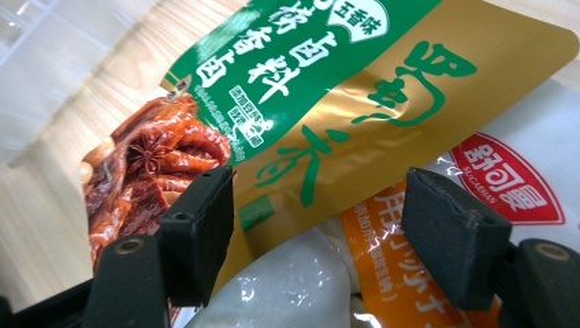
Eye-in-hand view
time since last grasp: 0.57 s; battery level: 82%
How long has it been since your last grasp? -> It has been 0.57 s since my last grasp.
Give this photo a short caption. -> Food packets with Chinese writing lie on a wooden surface beneath a dark gripper.
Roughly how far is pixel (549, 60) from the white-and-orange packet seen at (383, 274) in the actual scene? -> The distance of pixel (549, 60) from the white-and-orange packet seen at (383, 274) is about 9 cm.
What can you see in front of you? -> I see a green and gold packet with a picture of glazed food on it, a white and orange packet with a red logo, part of a clear plastic container, and my dark gripper fingers over a light wood surface.
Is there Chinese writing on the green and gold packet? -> Yes, there is.
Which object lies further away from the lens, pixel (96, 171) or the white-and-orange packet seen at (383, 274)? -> Of pixel (96, 171) and the white-and-orange packet seen at (383, 274), the one farther from the camera is pixel (96, 171).
